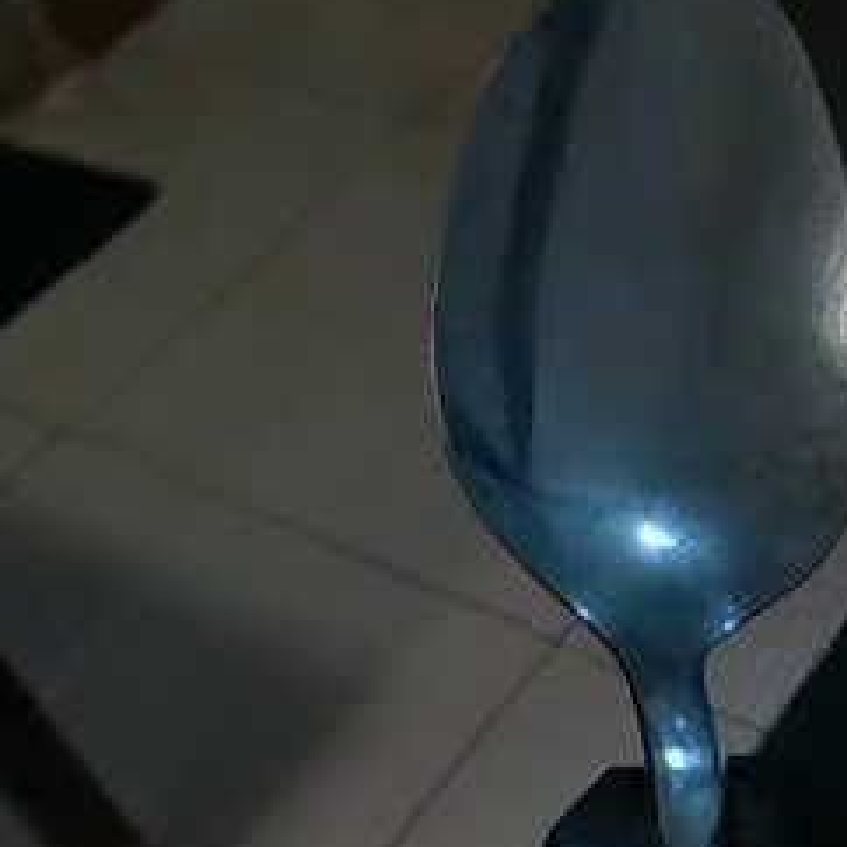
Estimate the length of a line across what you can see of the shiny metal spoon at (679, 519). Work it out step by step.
Actual size ≈ 3.2 cm
Edges: (484, 519), (845, 519)
Size in pixels = 845 - 484 = 361 px
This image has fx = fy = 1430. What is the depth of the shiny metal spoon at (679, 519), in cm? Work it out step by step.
Depth = focal length · actual size / size in pixels = 1430 · 3.2 / 361 = 12.7 cm
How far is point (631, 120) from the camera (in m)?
0.12
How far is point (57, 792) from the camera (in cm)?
79.9
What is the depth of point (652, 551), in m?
0.12
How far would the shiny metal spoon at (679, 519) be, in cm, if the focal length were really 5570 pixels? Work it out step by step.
Depth = focal length · actual size / size in pixels = 5570 · 3.2 / 361 = 49.4 cm
